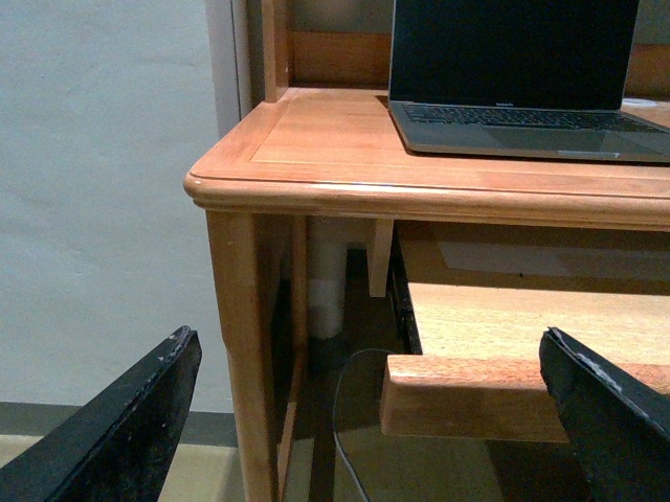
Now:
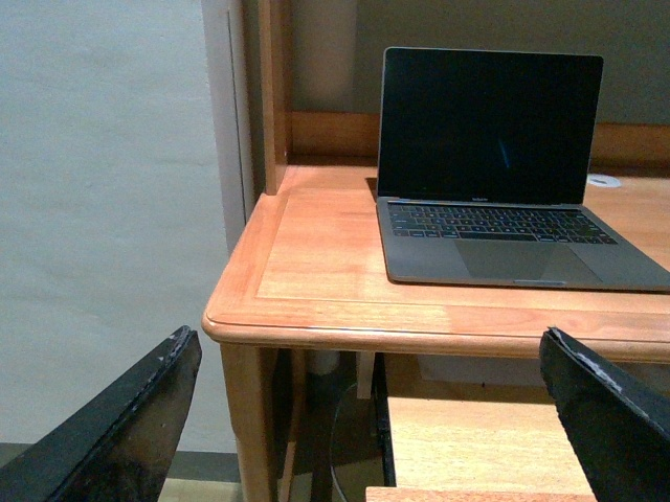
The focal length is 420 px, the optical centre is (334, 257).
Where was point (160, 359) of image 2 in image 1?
on the gripper
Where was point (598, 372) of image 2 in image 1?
on the gripper
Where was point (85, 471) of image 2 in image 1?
on the gripper
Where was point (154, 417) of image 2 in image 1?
on the gripper
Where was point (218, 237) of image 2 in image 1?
hidden
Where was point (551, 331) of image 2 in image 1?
on the gripper
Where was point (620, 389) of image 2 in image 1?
on the gripper
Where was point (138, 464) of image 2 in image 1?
on the gripper
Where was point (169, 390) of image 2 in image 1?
on the gripper
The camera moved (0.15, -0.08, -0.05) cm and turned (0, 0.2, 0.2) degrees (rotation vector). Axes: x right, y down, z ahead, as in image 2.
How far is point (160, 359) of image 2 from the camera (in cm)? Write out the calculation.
In image 1: it moves with the camera, so can't triangulate
Estimated depth ≈ 8.4 cm
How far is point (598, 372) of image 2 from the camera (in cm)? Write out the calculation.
In image 1: it moves with the camera, so can't triangulate
Estimated depth ≈ 8.1 cm
